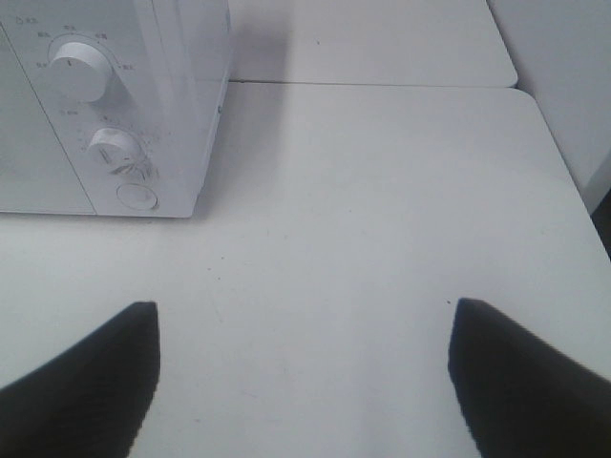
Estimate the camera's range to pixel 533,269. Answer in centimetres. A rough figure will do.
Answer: Approx. 45 centimetres
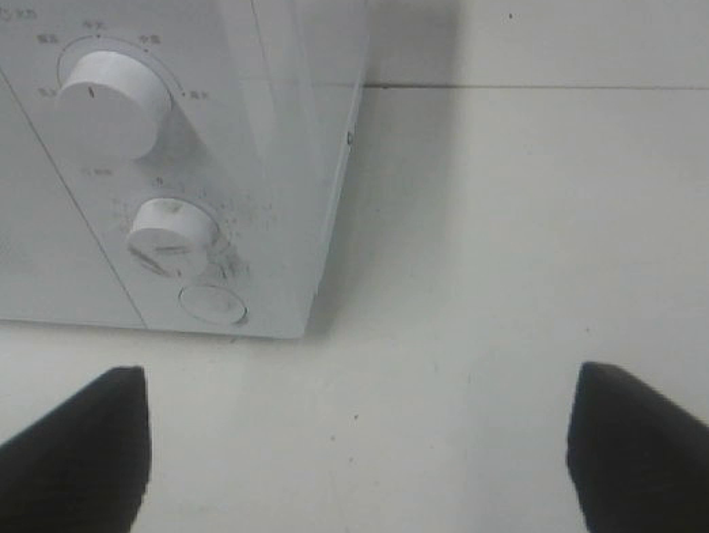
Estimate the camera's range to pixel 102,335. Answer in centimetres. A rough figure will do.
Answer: Approx. 41 centimetres
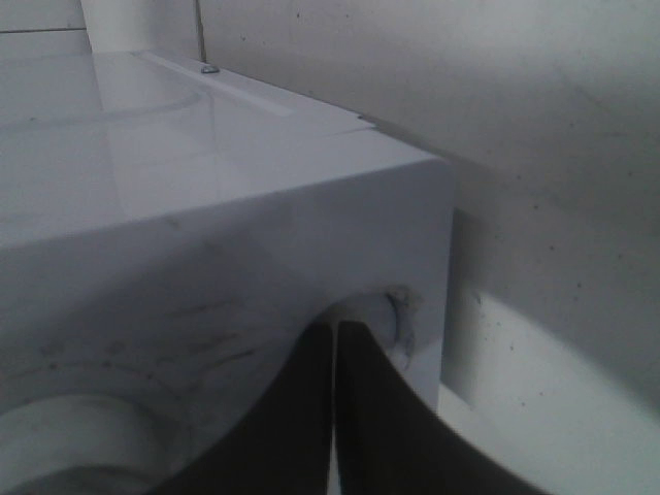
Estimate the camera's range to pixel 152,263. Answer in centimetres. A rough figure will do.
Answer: Approx. 9 centimetres
